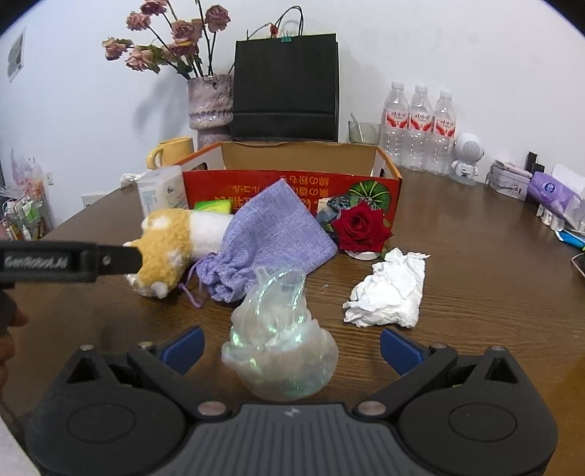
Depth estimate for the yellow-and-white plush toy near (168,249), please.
about 0.220 m
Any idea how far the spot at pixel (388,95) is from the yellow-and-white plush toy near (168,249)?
about 0.634 m
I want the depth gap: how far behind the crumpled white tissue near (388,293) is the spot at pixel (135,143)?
about 0.629 m
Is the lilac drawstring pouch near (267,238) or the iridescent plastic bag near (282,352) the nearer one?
the iridescent plastic bag
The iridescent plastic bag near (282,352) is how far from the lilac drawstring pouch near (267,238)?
about 0.139 m
